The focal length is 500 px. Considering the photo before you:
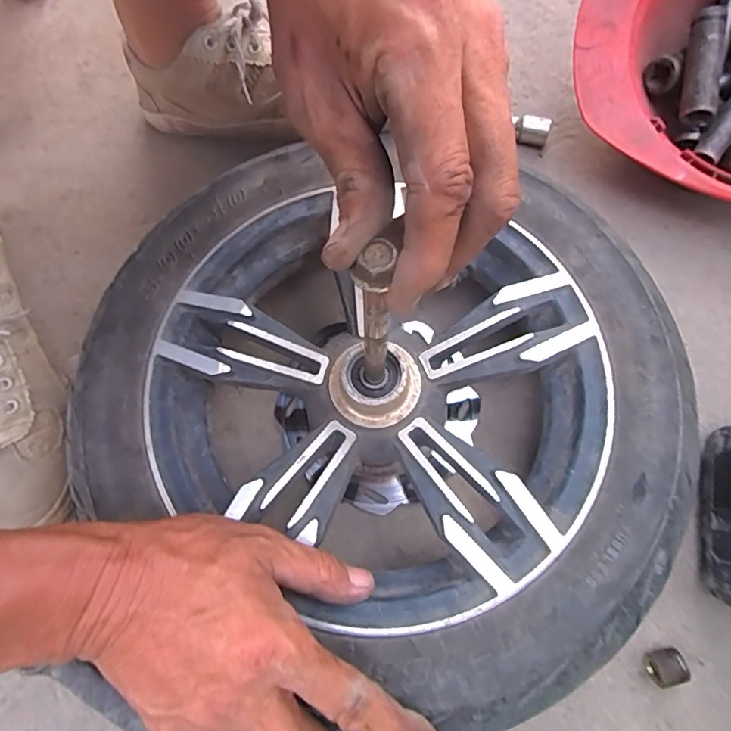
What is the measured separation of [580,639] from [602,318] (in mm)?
176

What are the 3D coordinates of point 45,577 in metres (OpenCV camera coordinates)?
(-0.130, 0.086, 0.205)

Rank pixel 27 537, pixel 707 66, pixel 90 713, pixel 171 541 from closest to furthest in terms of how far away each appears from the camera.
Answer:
pixel 27 537
pixel 171 541
pixel 90 713
pixel 707 66

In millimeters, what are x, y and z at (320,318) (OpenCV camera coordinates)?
(-37, -38, 414)

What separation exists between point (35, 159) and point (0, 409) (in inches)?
9.69

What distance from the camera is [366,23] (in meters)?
0.146

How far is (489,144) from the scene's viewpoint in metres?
0.161

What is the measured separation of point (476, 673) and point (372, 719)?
0.056 meters

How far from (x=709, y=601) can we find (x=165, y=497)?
1.158 feet

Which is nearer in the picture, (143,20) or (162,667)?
(162,667)

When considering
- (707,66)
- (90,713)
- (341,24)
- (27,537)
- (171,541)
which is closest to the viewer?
(341,24)

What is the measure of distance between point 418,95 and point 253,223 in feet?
0.709

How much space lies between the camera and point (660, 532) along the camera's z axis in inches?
10.40

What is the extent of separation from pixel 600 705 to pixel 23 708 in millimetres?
373

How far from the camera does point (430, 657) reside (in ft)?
0.826

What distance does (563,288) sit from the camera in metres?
0.318

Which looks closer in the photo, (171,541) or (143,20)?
(171,541)

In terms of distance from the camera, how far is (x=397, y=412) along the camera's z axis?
309mm

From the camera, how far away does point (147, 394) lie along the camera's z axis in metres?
0.305

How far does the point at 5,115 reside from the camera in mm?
468

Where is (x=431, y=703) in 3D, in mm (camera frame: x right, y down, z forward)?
(32, 163, 244)

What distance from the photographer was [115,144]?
0.457 m

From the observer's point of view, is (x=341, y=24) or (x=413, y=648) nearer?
(x=341, y=24)
